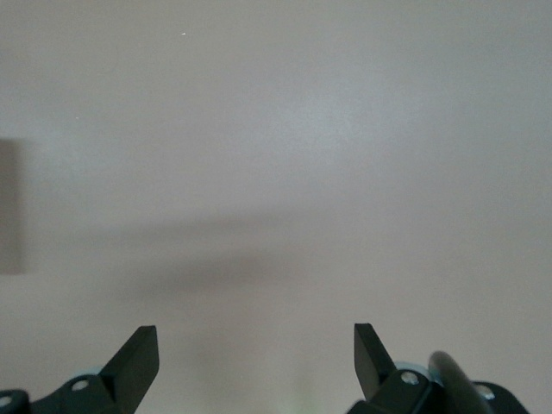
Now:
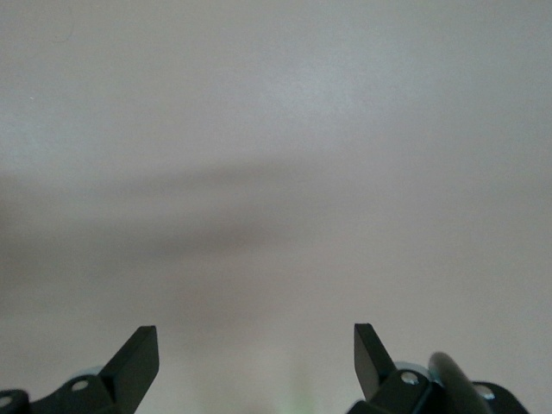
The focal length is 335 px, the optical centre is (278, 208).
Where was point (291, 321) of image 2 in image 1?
[295, 322]
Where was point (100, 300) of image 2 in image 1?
[120, 299]
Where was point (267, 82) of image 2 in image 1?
[278, 106]
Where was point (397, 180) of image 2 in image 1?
[390, 192]
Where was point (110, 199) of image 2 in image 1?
[137, 205]
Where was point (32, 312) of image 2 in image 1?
[57, 309]
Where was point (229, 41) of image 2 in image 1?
[247, 73]
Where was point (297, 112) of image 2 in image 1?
[303, 132]
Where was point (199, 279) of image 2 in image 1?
[212, 280]
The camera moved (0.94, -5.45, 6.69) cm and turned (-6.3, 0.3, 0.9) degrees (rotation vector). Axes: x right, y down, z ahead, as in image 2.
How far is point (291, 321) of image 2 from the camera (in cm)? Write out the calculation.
In image 1: (295, 322)
Lens distortion: small
Without the rotation = (295, 322) rotated by (6.3, -0.3, -0.9) degrees = (294, 282)
Disparity in y = 282 - 321 = -39 px
Pixels from centre = 282 - 208 = 74 px
Depth = (focal length · move down - pixels from centre · move ahead) / disparity = (335 · (-5.45) - 74 · 6.69) / (-39) = (-1825.75 - 495.06) / (-39) = -2320.81 / (-39) = 59.5 cm
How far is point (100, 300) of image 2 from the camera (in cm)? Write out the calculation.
In image 1: (120, 299)
Lens distortion: small
Without the rotation = (120, 299) rotated by (6.3, -0.3, -0.9) degrees = (123, 263)
Disparity in y = 263 - 300 = -37 px
Pixels from centre = 263 - 208 = 55 px
Depth = (focal length · move down - pixels from centre · move ahead) / disparity = (335 · (-5.45) - 55 · 6.69) / (-37) = (-1825.75 - 367.95) / (-37) = -2193.7 / (-37) = 59.3 cm
